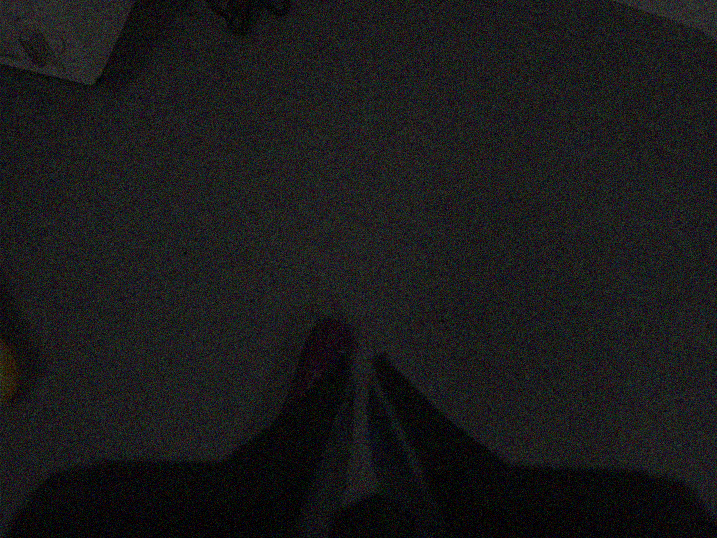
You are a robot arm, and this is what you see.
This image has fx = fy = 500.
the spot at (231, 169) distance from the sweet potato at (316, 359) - 21.8 centimeters
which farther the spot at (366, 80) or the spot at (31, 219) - the spot at (366, 80)
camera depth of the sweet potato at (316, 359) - 41.5 centimeters
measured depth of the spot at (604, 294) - 54.5 centimeters
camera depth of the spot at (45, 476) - 38.0 centimeters
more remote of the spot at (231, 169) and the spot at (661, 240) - the spot at (661, 240)
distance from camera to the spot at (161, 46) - 54.3 centimeters
